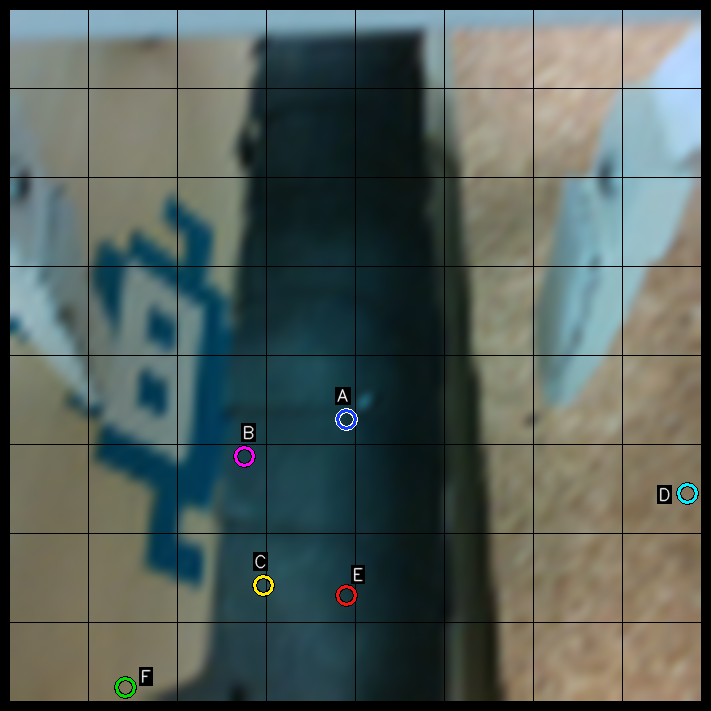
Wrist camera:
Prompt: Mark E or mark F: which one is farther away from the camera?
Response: Mark F

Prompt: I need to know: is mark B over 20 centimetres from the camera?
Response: No

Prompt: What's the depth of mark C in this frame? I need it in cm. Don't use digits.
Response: Eleven centimetres

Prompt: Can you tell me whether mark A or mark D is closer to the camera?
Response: Mark A

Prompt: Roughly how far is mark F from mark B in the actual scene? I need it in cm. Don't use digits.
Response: Eight centimetres

